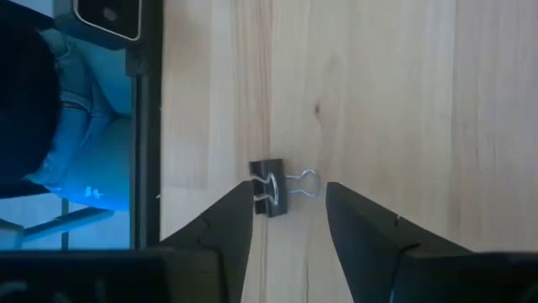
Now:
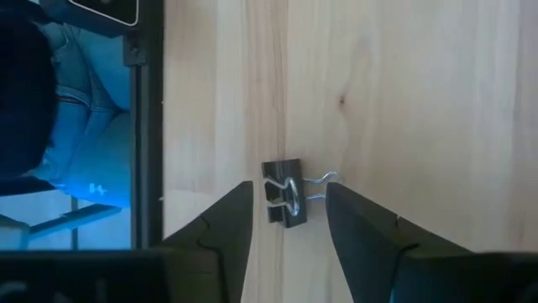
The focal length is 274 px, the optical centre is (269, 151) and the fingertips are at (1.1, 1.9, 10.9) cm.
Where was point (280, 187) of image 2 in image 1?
[264, 182]
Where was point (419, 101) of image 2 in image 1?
[379, 109]
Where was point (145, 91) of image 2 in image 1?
[146, 99]
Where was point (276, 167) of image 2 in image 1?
[262, 166]
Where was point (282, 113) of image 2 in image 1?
[266, 118]
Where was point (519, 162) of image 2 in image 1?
[458, 162]
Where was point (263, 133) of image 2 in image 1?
[250, 136]
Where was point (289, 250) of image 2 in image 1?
[272, 238]
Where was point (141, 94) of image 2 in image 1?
[142, 102]
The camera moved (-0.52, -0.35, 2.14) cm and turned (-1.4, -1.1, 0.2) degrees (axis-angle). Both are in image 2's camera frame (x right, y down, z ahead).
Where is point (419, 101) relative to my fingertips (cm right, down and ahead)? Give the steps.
Match in image 1: (379, 109)
Lens distortion: small
Corrected for the turn = (379, 109) rotated by (1.4, 1.1, -0.2) degrees = (385, 101)
Parallax in x = 385 - 419 = -34 px
Pixels from centre = 385 - 269 = 116 px
Depth = (focal length * move right - pixels from centre * move ahead) / parallax = (274 * (-0.52) - 116 * 2.14) / (-34) = (-142.48 - 248.24) / (-34) = -390.72 / (-34) = 11.5 cm
Right of the camera = (x - centre x) * depth / focal length = (419 - 269) * 11.5 / 274 = 6.3 cm
Down from the camera = (y - centre y) * depth / focal length = (101 - 151) * 11.5 / 274 = -2.1 cm
Offset = (right, down, depth) - fingertips = (6.3, -2.1, 11.5) - (1.1, 1.9, 10.9) = (5.2, -4.0, 0.6) cm
Between the fingers? no
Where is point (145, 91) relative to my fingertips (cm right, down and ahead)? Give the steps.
Match in image 1: (146, 99)
Lens distortion: small
Corrected for the turn = (146, 99) rotated by (1.4, 1.1, -0.2) degrees = (151, 93)
Parallax in x = 151 - 145 = 6 px, too small to triangulate
Depth ~ 18.3 cm
Right of the camera = (x - centre x) * depth / focal length = (145 - 269) * 18.3 / 274 = -8.3 cm
Down from the camera = (y - centre y) * depth / focal length = (91 - 151) * 18.3 / 274 = -4.0 cm
Offset = (right, down, depth) - fingertips = (-8.3, -4.0, 18.3) - (1.1, 1.9, 10.9) = (-9.4, -5.9, 7.4) cm
Between the fingers? no
